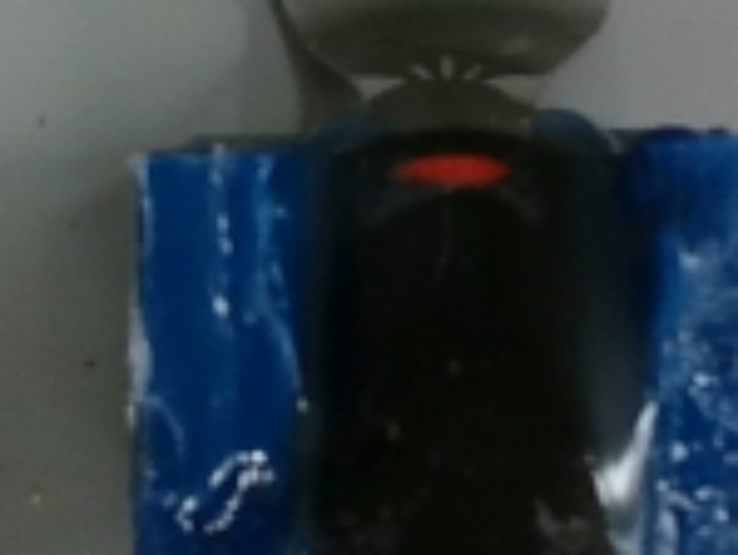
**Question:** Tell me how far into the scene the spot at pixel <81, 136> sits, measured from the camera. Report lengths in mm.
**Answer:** approx. 163 mm

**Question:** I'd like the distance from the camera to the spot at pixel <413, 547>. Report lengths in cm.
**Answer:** approx. 10.4 cm

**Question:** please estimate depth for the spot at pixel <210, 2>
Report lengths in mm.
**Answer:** approx. 165 mm

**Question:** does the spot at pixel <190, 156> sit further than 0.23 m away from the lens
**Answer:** no

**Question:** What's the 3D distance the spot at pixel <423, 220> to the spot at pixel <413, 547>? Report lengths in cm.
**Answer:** approx. 2.8 cm

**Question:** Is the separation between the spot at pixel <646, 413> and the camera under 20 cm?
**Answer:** yes

